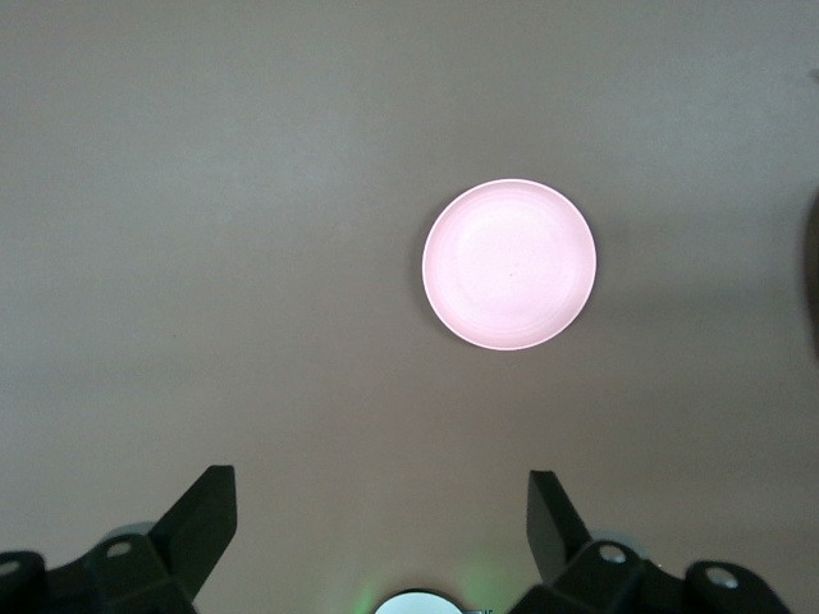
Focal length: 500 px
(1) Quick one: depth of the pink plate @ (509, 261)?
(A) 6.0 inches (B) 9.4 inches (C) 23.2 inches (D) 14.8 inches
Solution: C
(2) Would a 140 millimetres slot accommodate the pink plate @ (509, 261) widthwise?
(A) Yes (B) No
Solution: B
